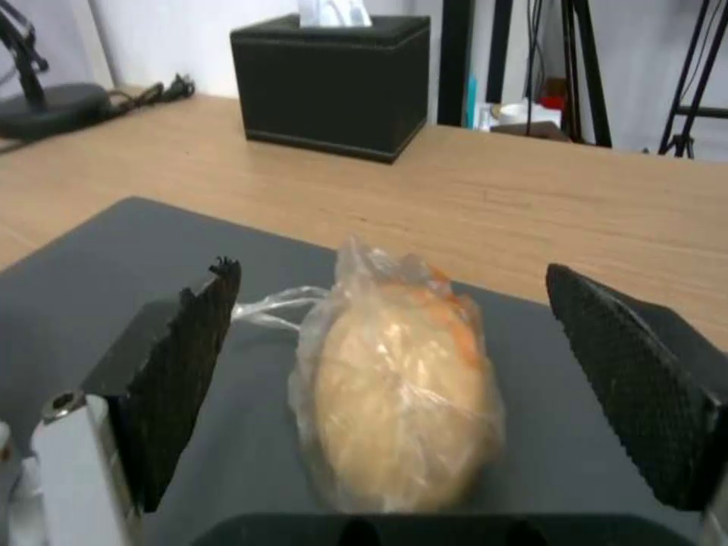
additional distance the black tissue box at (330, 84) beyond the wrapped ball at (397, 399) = 25.4 cm
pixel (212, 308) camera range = 10.4 cm
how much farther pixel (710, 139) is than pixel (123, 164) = 170.4 cm
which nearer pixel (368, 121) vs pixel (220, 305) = pixel (220, 305)
